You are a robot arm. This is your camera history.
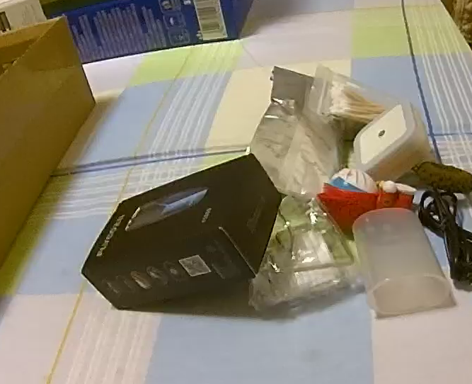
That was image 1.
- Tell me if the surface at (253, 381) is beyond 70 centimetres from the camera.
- No.
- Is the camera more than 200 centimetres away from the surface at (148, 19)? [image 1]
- No.
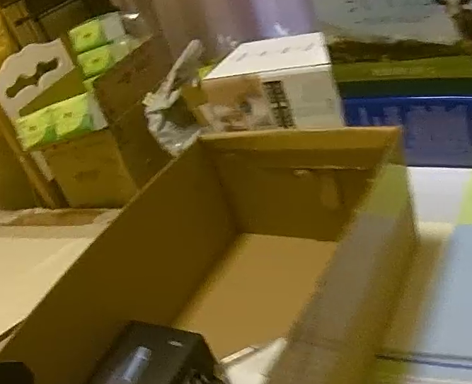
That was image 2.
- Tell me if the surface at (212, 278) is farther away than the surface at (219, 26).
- No.
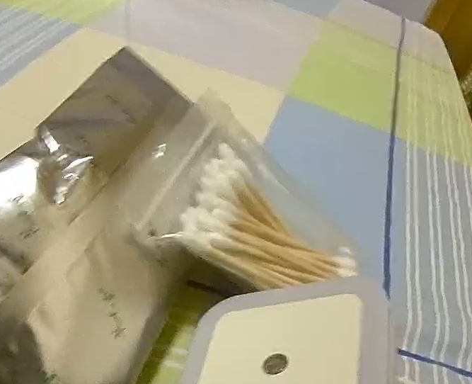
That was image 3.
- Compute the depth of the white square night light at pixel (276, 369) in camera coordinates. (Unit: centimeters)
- About 14.2 centimetres.
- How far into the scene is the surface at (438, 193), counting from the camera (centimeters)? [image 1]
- About 39.0 centimetres.
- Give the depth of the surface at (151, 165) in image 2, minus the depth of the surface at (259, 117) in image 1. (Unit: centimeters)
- 78.2 centimetres.
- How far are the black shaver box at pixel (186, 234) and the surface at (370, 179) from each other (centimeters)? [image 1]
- About 14.9 centimetres.
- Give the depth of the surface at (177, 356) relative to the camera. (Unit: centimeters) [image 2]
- About 39.5 centimetres.
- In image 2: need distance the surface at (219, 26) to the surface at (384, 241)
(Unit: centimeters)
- About 153.5 centimetres.
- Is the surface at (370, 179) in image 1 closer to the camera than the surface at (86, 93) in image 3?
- No.
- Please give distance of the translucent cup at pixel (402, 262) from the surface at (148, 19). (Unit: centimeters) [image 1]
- About 54.1 centimetres.
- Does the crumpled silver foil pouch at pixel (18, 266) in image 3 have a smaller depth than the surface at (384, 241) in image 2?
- Yes.
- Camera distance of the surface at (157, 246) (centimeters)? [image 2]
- About 48.2 centimetres.
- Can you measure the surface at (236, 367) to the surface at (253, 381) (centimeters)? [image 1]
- About 1.7 centimetres.
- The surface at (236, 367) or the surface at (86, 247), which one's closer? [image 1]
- The surface at (236, 367).
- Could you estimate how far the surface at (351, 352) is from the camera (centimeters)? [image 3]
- About 13.6 centimetres.
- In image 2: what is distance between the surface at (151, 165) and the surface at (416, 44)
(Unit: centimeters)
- About 92.4 centimetres.
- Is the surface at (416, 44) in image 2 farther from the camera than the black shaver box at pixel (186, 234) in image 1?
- Yes.
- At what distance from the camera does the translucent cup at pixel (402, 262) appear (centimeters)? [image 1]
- About 34.2 centimetres.
